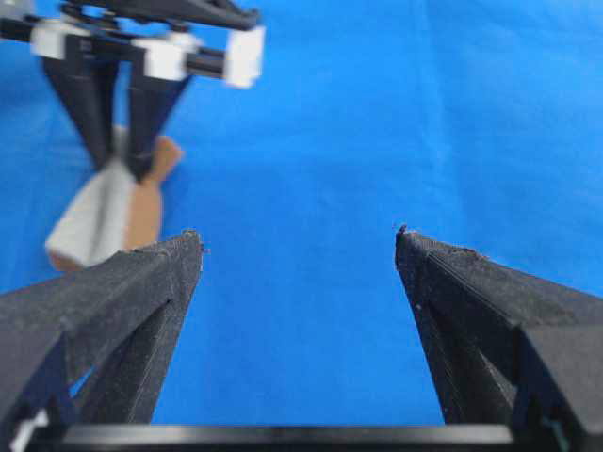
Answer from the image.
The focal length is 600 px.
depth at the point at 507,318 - 9.6 cm
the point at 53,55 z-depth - 29.3 cm
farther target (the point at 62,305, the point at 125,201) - The point at 125,201
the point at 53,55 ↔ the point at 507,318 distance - 26.7 cm
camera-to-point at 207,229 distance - 36.6 cm
